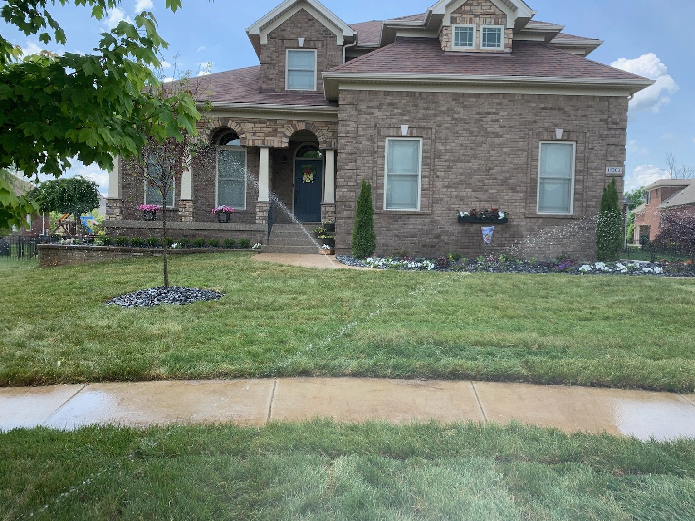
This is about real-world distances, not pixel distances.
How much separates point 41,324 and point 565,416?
5.65m

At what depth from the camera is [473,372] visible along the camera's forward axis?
4384 mm

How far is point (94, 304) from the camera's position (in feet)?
23.7

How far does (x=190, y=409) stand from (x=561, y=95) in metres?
13.2

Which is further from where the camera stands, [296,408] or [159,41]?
[296,408]

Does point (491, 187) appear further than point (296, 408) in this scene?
Yes

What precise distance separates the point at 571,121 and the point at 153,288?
1140 cm

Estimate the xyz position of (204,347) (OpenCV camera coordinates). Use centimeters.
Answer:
(-140, 85, 501)

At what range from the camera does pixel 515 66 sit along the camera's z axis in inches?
546

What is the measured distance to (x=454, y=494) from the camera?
2.49 metres

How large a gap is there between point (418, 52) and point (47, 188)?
45.6 feet

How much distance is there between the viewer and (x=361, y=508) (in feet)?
7.86

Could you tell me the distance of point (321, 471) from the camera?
2.70m

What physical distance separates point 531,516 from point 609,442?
1.06 meters

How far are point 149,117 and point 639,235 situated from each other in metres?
54.1

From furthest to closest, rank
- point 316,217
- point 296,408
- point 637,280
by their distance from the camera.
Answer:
point 316,217
point 637,280
point 296,408

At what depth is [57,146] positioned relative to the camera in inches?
110

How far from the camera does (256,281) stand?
8.83m

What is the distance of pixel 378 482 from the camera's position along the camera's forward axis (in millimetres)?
2604

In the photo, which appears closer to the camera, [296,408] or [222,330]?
[296,408]

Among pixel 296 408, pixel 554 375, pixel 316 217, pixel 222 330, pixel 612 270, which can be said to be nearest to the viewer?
pixel 296 408

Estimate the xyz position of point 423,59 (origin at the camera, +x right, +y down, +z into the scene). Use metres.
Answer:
(2.11, -5.59, 14.10)

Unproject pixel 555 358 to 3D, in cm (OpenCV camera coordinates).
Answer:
(197, 93, 481)
